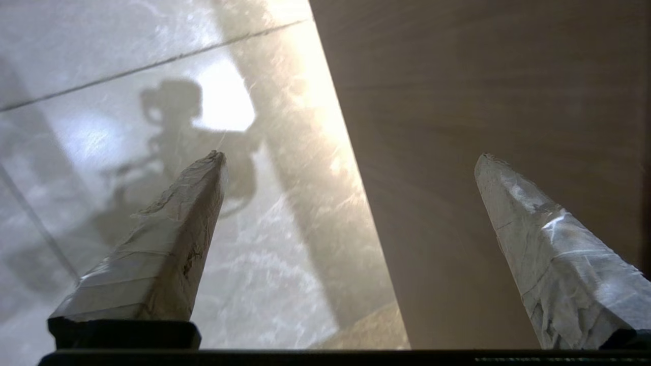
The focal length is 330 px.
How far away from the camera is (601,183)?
0.120 meters

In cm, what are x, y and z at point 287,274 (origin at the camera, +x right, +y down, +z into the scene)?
(-7.2, 16.8, 61.1)

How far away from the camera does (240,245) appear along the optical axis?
567 millimetres

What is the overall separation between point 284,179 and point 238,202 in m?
0.085

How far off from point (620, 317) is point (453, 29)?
0.138 m

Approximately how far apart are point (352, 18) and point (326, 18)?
5.2 centimetres

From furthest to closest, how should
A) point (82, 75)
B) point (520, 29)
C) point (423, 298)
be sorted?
1. point (82, 75)
2. point (423, 298)
3. point (520, 29)

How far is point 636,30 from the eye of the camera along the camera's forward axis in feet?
0.309

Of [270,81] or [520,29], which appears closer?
[520,29]

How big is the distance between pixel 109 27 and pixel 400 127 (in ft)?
1.414

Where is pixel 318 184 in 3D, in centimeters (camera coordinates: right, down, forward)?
(-1.4, 0.0, 58.9)

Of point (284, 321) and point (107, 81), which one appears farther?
point (284, 321)

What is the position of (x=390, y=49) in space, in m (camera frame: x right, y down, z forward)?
(0.042, -0.089, 0.214)

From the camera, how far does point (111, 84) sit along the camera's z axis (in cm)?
45.2

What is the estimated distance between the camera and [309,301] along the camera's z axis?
0.641 meters

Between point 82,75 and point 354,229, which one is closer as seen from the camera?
point 82,75

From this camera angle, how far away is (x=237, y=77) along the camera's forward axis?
1.651ft

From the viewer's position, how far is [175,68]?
1.552 ft

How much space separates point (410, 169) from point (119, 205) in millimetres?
446

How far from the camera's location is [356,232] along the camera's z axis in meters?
0.640

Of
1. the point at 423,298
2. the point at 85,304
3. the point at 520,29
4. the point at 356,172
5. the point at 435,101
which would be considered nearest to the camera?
the point at 85,304

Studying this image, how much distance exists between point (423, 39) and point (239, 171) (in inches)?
16.19

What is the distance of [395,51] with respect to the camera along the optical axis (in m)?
0.209
